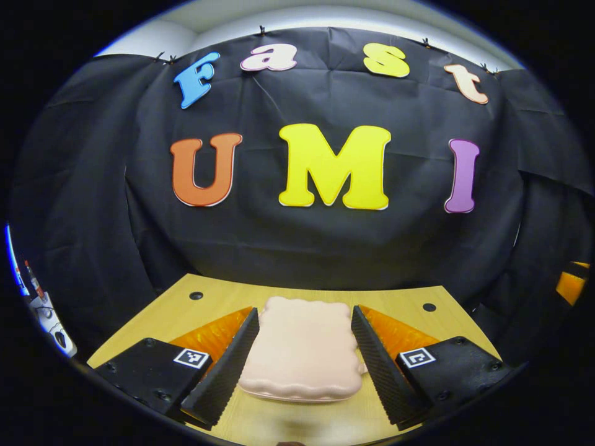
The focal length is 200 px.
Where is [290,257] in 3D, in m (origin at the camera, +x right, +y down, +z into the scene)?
(-0.024, 0.126, 0.624)

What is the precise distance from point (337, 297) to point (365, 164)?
0.501 metres

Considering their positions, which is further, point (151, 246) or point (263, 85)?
point (151, 246)

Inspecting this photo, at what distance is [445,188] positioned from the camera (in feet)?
1.604

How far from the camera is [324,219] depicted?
57.1cm

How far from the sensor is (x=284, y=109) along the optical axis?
505mm

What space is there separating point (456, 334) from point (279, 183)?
0.772 meters

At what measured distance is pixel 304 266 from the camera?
63.1 centimetres

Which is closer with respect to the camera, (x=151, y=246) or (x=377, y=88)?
(x=377, y=88)

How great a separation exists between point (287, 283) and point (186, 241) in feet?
1.387

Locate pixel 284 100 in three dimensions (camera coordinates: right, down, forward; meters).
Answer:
(-0.047, -0.431, 0.495)

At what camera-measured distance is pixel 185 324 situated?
0.442 m

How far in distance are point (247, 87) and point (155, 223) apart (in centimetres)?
68.5

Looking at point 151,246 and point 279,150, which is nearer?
point 279,150

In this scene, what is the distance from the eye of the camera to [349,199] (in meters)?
0.542

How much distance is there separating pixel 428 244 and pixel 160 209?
3.283ft

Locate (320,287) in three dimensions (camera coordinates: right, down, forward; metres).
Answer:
(0.077, 0.260, 0.654)

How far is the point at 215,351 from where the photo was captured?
7.7cm

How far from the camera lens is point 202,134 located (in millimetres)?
561

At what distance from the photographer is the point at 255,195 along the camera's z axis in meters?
0.585

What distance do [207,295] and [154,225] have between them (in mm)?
399
